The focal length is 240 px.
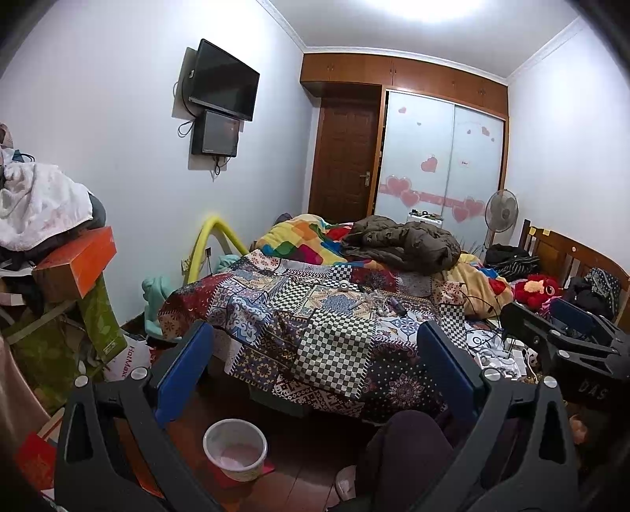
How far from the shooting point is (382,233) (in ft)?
3.54

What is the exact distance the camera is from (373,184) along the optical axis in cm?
254.3

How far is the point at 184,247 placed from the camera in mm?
1405

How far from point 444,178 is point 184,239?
8.344 ft

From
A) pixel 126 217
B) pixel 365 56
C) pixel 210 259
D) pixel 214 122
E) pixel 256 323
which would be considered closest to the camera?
pixel 256 323

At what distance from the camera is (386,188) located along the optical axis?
2.51m

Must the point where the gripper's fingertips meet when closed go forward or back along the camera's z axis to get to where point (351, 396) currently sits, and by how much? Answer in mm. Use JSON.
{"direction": "forward", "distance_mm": 425}

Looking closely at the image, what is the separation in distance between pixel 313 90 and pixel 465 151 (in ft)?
6.69

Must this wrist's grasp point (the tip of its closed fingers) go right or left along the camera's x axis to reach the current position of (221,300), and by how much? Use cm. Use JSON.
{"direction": "left", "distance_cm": 28.1}

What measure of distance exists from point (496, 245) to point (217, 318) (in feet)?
6.18

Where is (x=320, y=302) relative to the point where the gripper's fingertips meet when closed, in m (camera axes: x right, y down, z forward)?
(0.018, 0.128, 0.671)

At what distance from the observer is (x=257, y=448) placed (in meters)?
0.57

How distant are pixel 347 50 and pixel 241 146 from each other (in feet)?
6.08

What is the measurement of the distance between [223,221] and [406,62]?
2.63 metres

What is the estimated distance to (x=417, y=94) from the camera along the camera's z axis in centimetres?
209.1

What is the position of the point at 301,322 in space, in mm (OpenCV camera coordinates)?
(-40, 200, 682)

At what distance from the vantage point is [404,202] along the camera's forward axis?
2497 mm

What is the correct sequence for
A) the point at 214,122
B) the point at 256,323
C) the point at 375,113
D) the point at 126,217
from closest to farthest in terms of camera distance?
the point at 256,323 < the point at 126,217 < the point at 214,122 < the point at 375,113

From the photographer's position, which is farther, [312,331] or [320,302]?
[320,302]

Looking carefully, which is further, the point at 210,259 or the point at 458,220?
the point at 458,220

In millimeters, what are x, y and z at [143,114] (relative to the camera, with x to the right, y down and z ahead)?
(-862, -698, 832)

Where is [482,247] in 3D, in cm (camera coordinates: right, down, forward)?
(193.1, -7.3, 230.8)

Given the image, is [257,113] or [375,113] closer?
[257,113]

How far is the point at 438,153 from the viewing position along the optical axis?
224.2cm

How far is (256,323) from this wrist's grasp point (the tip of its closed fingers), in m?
0.56

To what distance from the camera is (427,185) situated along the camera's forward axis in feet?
7.80

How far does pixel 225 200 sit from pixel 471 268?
1.70 metres
